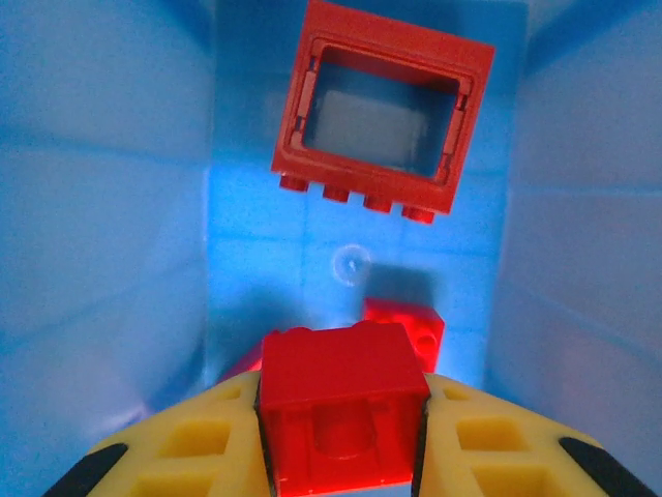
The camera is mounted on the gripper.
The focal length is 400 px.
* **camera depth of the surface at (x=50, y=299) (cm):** 8.4
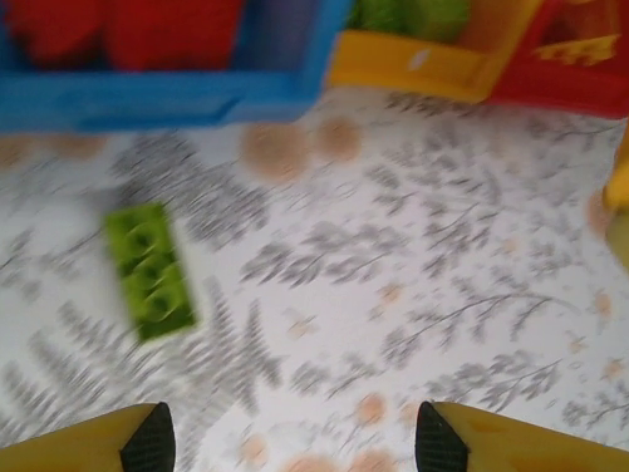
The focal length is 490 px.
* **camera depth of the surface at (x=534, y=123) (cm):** 36.0
